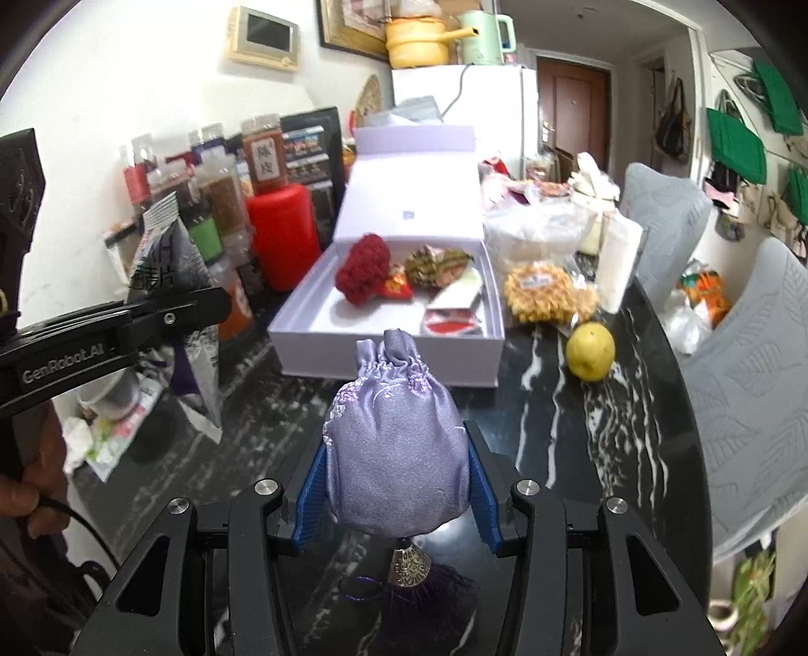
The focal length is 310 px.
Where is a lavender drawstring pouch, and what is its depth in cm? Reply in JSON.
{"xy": [394, 433], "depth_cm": 9.2}
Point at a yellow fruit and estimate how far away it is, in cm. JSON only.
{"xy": [590, 347], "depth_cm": 24.9}
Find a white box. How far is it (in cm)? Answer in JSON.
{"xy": [413, 189], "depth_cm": 45.7}
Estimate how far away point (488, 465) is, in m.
0.09
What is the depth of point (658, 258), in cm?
47.2
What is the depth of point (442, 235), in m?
0.42
